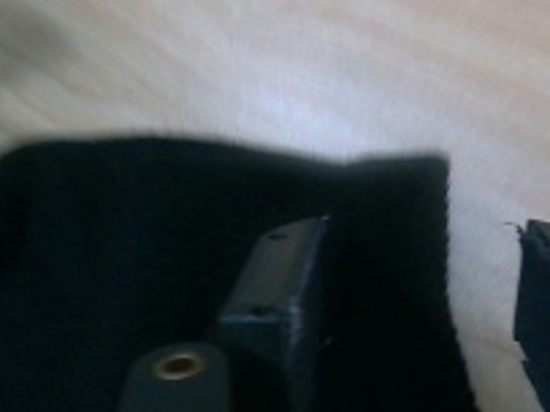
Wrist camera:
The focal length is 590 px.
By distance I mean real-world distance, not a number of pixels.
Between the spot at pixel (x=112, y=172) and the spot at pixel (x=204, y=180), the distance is 2.2cm.
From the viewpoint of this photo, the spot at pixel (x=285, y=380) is 7.0cm away.
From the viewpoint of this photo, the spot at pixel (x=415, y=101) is 14.6cm away.
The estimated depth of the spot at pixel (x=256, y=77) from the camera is 15.9cm.
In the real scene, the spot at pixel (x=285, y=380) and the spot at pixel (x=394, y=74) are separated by 10.2cm, point to point.
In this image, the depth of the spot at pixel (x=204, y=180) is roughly 12.9cm.
